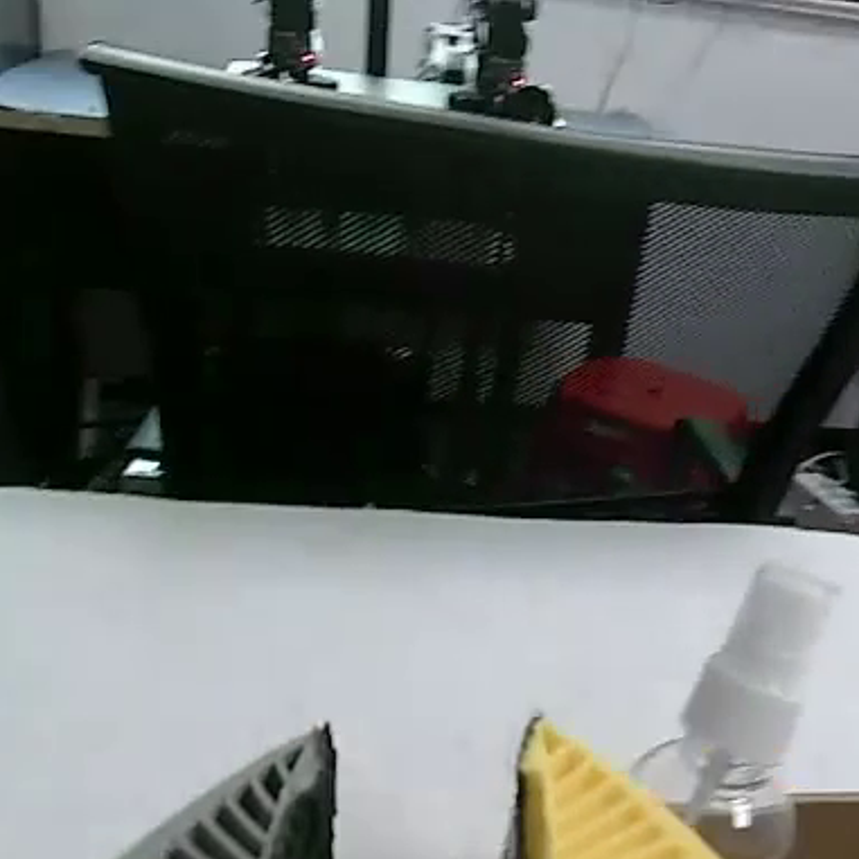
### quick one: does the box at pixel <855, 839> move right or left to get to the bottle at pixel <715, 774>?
Left

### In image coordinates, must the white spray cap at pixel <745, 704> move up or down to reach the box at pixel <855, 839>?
Down

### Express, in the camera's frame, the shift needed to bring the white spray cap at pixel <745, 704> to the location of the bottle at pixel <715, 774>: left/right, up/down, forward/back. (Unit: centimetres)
Left by 0.4 cm / down by 1.7 cm / forward by 0.7 cm

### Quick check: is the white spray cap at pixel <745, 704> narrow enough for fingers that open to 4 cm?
Yep

